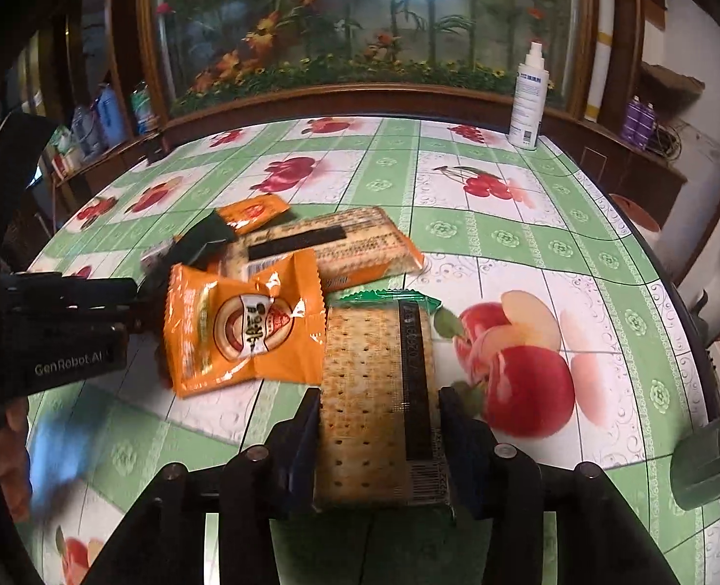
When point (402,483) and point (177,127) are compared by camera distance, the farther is point (177,127).
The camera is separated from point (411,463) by 87 mm.
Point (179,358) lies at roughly 124 mm from the camera.
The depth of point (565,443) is 99 mm.
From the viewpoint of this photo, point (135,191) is 356 mm away.
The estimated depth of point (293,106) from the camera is 985 mm.
